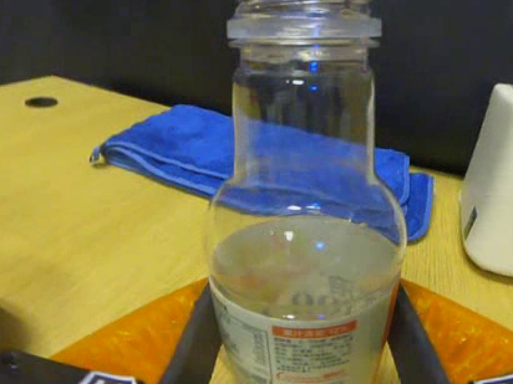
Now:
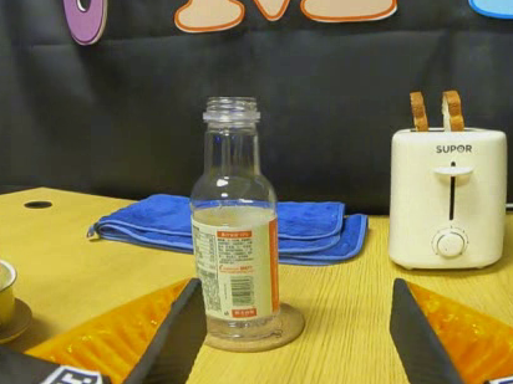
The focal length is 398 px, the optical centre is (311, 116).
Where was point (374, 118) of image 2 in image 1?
[469, 60]
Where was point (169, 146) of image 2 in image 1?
[208, 42]
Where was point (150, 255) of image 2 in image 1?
[164, 200]
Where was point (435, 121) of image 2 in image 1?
out of view
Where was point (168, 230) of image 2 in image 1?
[193, 165]
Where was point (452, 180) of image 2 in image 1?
out of view
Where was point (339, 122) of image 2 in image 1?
[424, 59]
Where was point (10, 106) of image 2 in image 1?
out of view
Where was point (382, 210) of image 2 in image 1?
[449, 170]
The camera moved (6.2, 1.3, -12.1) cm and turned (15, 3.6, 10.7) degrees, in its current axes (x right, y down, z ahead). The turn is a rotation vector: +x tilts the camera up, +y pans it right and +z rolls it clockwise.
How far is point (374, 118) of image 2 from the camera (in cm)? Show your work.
In image 1: (469, 60)
Lens distortion: too large to triangulate
Depth ≈ 61.4 cm
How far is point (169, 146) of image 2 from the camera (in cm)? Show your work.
In image 1: (208, 42)
Lens distortion: too large to triangulate
Depth ≈ 69.0 cm
